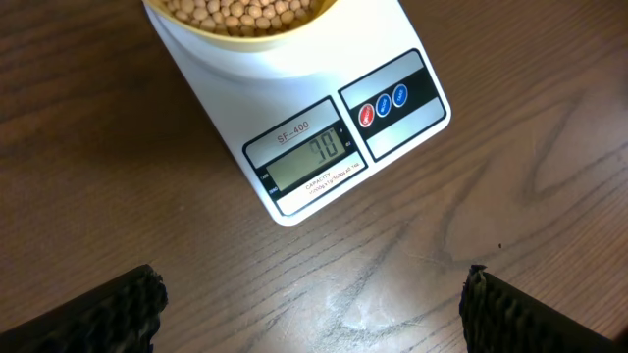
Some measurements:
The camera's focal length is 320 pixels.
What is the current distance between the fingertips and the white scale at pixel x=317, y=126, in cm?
About 13.2 cm straight-line.
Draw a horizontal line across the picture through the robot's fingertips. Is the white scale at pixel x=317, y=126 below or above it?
The white scale at pixel x=317, y=126 appears above the robot's fingertips in the picture.
